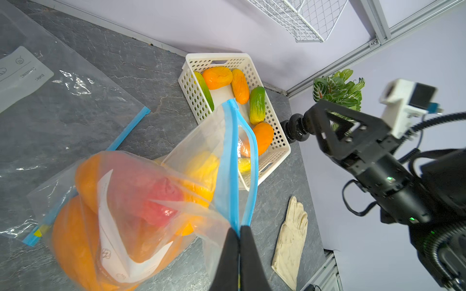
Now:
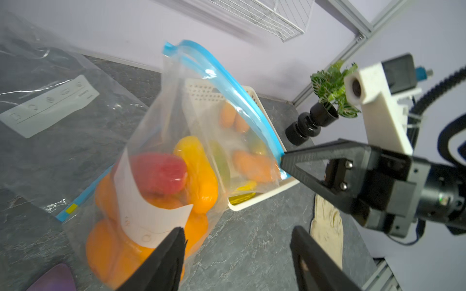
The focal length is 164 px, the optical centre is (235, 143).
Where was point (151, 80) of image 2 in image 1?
[124, 50]
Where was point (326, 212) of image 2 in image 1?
[296, 215]
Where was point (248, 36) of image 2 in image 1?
[256, 15]
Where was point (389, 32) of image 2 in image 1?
[404, 45]
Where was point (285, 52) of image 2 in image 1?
[293, 40]
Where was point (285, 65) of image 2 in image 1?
[289, 55]
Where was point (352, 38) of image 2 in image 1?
[366, 40]
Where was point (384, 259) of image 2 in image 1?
[332, 251]
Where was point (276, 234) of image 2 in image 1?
hidden
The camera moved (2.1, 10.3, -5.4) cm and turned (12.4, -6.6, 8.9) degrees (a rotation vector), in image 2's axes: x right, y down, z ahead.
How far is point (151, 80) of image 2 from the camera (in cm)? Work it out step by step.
In image 1: (124, 50)
Lens distortion: small, but non-square pixels can throw off triangulation
Estimated depth ≈ 48.6 cm
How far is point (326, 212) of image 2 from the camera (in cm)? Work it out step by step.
In image 1: (296, 215)
Lens distortion: small, but non-square pixels can throw off triangulation
Estimated depth ≈ 56.7 cm
